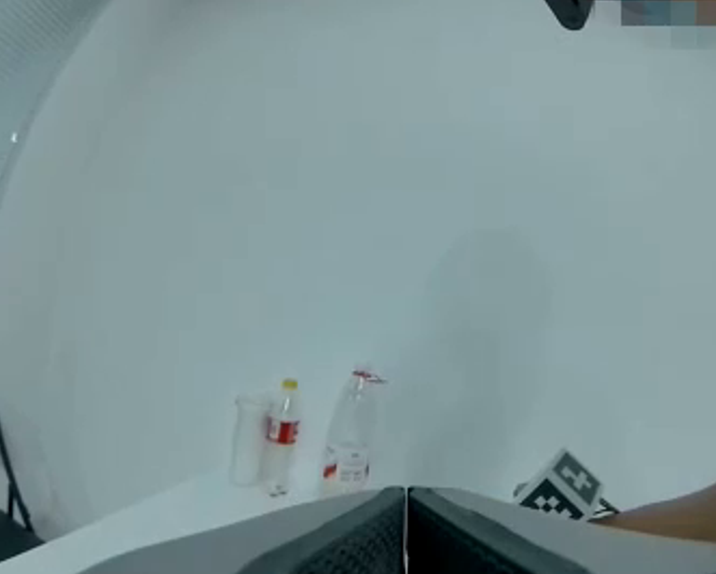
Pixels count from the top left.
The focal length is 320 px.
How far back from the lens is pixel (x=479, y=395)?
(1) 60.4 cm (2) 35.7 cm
1
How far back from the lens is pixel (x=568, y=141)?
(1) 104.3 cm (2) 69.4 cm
2
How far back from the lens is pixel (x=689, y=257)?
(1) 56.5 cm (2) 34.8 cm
1
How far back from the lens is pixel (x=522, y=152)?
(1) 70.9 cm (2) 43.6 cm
1
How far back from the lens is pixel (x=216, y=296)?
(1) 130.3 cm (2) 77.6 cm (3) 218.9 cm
2
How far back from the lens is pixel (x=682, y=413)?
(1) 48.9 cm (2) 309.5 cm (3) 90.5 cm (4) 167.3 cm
1
